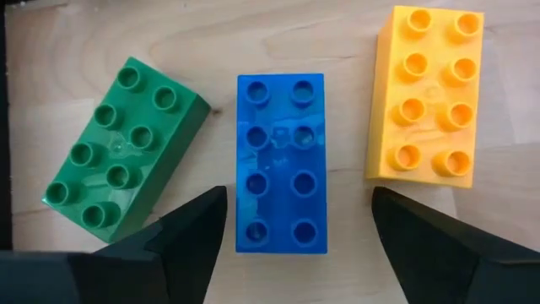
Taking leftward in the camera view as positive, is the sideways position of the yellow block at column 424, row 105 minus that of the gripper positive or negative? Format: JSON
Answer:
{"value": "negative"}
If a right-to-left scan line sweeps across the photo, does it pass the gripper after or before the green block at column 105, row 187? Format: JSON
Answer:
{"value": "before"}
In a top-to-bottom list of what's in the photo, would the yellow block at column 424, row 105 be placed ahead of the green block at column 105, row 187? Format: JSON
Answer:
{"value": "yes"}
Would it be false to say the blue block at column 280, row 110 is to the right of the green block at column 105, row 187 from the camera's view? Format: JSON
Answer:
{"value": "no"}
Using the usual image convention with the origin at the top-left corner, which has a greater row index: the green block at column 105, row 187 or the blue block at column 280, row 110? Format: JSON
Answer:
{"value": "the green block"}
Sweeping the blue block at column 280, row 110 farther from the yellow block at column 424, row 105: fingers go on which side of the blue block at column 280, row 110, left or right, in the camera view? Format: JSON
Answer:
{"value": "right"}
